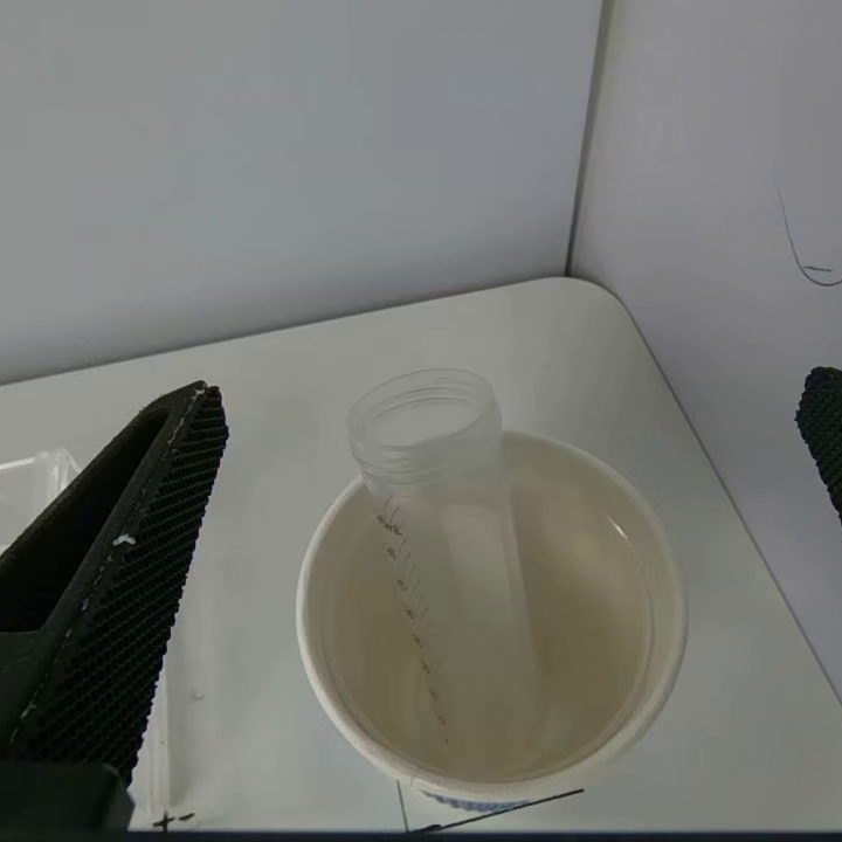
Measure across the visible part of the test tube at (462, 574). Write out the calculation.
Real span ≈ 2.8 cm
Endpoints: (395, 584), (519, 566)
Apparent span = √((519 − 395)² + (584 − 566)²) = 125 px
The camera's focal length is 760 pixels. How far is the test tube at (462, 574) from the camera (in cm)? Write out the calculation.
Distance = focal length × real span ÷ apparent span = 760 × 2.8 ÷ 125 = 17.0 cm
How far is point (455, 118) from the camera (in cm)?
28.1
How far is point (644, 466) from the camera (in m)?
0.279
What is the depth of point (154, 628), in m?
0.098
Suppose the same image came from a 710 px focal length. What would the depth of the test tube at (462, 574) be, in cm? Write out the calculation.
Distance = focal length × real span ÷ apparent span = 710 × 2.8 ÷ 125 = 15.9 cm
